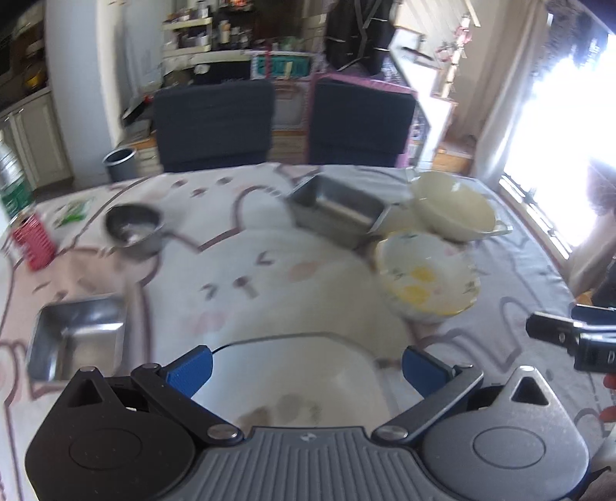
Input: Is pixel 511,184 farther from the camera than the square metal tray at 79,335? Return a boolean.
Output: True
